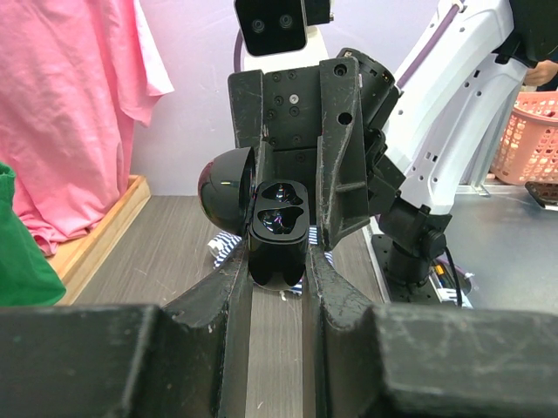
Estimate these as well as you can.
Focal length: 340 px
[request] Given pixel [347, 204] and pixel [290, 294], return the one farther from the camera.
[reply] Pixel [290, 294]
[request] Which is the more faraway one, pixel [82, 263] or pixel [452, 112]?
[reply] Pixel [82, 263]
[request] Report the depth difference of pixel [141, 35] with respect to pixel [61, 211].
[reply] Approximately -10.7 centimetres
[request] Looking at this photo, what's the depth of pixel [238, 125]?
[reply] Approximately 19.4 centimetres
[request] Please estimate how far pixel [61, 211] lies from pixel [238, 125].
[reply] Approximately 58.6 centimetres
